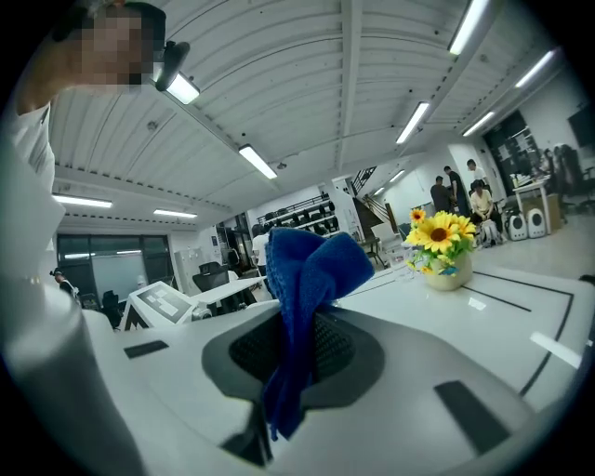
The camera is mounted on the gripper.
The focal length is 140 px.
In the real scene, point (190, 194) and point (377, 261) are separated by 4.7m, point to point.
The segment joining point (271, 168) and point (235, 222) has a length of 2.6m.
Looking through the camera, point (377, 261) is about 2.9m away.
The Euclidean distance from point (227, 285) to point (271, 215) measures 2.6m.
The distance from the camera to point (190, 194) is 2.8m.
